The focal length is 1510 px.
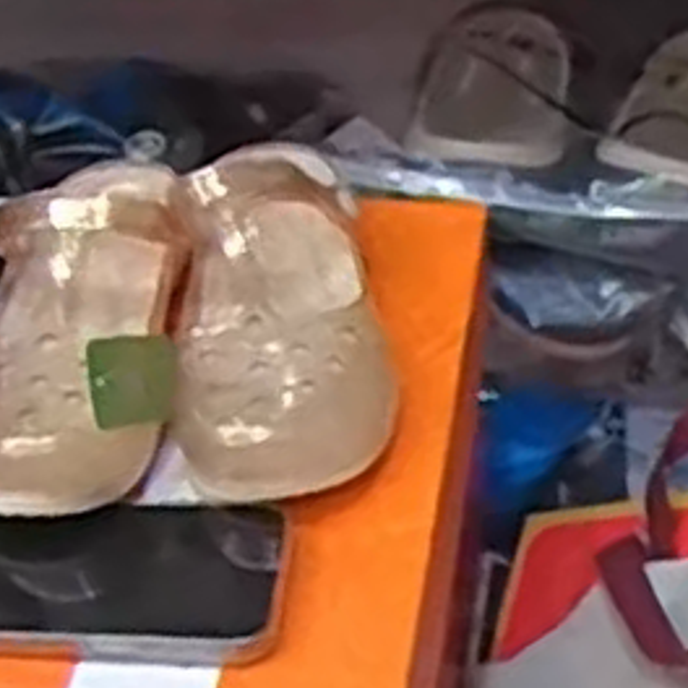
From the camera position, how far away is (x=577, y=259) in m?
0.792

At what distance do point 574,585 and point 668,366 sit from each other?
155 millimetres

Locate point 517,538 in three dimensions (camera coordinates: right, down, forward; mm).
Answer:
(99, 111, 873)

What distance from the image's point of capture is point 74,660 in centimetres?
54.1

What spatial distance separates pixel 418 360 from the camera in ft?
2.171

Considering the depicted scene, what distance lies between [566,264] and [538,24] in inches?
5.32

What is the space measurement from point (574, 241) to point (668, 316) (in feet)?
0.224

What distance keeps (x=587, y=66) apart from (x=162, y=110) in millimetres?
255

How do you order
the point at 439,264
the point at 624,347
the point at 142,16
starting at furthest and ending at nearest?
the point at 142,16 > the point at 624,347 > the point at 439,264

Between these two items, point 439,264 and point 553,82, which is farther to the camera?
point 553,82

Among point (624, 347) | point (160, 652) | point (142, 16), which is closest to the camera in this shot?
point (160, 652)

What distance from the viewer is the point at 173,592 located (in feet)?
2.017

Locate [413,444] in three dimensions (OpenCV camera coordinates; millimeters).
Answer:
(28, 41, 615)

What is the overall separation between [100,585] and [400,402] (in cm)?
14.2

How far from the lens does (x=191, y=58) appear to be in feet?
3.179

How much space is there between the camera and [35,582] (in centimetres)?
59.3

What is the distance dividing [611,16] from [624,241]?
13.6 cm

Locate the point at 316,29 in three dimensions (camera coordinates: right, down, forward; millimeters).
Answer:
(-17, -198, 949)

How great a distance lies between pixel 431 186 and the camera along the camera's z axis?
770mm

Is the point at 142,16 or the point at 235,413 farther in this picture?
the point at 142,16

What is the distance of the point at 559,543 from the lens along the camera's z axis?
824mm

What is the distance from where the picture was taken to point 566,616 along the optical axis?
0.758 meters

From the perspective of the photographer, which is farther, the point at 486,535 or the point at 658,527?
the point at 486,535
